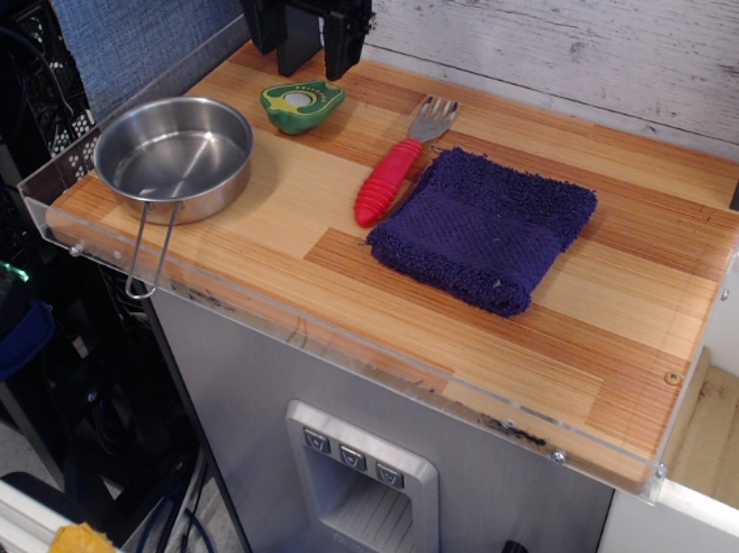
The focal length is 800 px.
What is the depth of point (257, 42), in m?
0.52
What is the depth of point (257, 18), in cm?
50.6
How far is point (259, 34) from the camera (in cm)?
51.5
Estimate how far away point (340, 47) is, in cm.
48.4
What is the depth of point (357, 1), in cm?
47.5
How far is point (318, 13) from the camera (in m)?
0.49
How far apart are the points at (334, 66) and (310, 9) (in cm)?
3.7
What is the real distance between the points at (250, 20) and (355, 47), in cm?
6.9
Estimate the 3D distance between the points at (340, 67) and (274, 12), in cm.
6.4
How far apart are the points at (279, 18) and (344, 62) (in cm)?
6.5
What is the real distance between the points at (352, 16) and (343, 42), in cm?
1.6
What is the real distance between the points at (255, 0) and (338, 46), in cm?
6.2
